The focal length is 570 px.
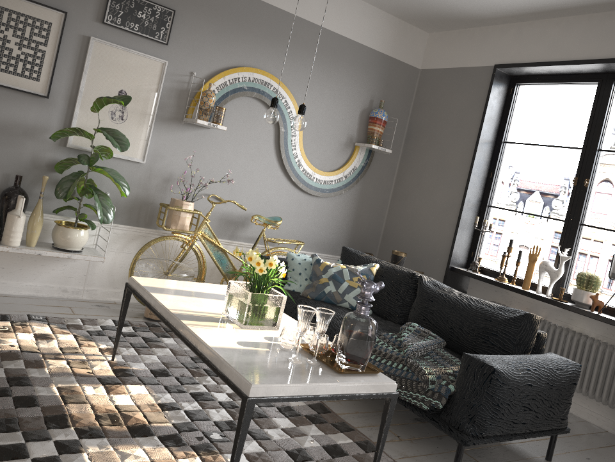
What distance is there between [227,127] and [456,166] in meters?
2.12

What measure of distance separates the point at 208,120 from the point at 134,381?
227cm

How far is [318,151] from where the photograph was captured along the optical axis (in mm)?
5224

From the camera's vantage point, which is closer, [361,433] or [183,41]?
[361,433]

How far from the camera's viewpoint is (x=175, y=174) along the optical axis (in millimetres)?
4507

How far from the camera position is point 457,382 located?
2.91 metres

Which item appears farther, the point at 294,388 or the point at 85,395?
the point at 85,395

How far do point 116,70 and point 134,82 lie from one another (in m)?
0.15

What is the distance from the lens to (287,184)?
16.8 ft

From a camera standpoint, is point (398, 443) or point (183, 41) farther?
point (183, 41)

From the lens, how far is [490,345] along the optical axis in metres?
3.36

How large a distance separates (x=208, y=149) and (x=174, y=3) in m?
1.16

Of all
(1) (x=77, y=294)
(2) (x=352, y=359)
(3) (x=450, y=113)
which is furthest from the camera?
(3) (x=450, y=113)

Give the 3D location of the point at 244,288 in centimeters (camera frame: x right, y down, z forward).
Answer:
(-31, 28, 284)

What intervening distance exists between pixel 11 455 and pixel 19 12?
2859mm

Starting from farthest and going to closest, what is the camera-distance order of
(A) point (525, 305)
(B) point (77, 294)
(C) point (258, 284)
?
(A) point (525, 305) > (B) point (77, 294) > (C) point (258, 284)

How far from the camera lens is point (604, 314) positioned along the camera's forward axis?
13.4ft

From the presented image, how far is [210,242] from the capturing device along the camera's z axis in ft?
15.0

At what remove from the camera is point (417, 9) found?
5058 millimetres

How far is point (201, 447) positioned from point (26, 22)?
2966 millimetres

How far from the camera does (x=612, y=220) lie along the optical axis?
1363 inches

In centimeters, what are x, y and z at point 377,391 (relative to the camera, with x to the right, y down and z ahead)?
(29, 65, 235)

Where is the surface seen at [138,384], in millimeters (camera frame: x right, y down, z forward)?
(-872, 790, 2977)
